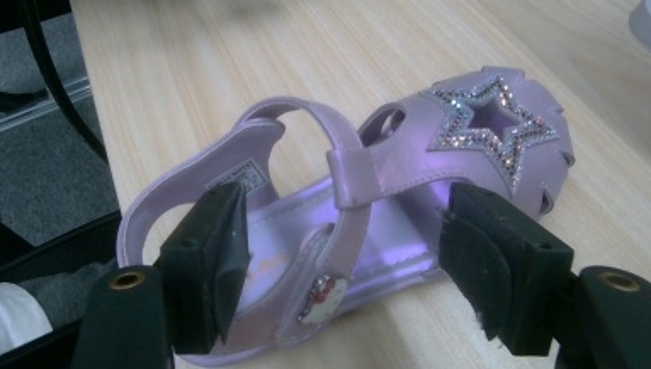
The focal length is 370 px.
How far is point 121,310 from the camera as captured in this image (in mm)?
57

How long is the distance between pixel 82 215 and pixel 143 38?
81.2cm

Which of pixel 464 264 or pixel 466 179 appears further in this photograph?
pixel 466 179

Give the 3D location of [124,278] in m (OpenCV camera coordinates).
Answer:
(-0.036, 0.017, 0.065)

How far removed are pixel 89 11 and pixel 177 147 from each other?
138 mm

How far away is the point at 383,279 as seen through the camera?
0.137m

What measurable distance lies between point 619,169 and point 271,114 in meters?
0.158

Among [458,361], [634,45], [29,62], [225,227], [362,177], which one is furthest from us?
[29,62]

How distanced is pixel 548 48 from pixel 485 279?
0.578 feet

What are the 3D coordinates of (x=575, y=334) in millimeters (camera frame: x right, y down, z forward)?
(44, 26, 66)

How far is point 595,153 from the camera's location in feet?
0.568

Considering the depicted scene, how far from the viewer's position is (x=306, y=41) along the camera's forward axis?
0.215 meters

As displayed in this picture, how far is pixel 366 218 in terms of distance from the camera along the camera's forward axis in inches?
3.98

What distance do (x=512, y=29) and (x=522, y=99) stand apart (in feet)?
0.330

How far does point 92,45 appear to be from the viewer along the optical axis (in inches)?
8.78

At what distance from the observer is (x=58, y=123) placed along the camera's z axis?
989 millimetres

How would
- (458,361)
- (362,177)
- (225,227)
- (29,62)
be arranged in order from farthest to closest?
(29,62)
(458,361)
(362,177)
(225,227)

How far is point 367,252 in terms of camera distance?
5.64 inches

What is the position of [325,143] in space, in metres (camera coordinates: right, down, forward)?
(0.000, -0.020, 0.182)

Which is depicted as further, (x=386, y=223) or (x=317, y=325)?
(x=386, y=223)

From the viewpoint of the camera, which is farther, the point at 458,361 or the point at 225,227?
the point at 458,361

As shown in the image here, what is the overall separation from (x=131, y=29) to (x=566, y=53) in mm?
255

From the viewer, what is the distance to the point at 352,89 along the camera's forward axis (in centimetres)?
19.7
